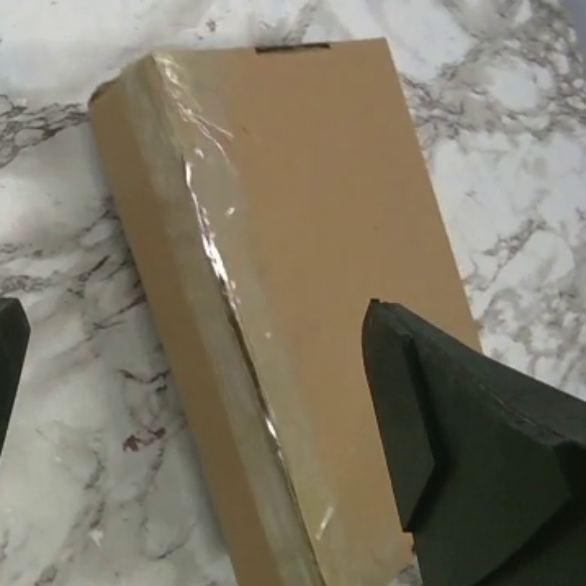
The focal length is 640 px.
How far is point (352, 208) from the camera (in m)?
0.342
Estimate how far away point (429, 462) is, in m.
0.103
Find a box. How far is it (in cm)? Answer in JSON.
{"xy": [275, 202], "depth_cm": 30.7}
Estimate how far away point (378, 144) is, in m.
0.363
